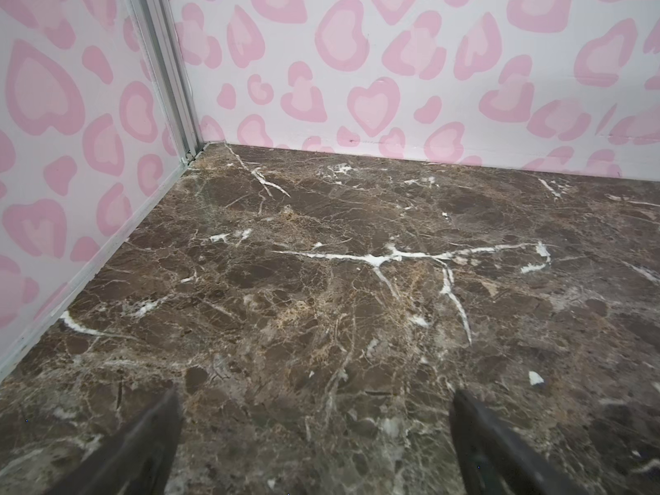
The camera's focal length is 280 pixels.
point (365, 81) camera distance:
388 millimetres.
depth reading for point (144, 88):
359 millimetres.
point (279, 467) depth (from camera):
159 millimetres.
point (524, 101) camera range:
388 millimetres.
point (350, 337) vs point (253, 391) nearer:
Point (253, 391).
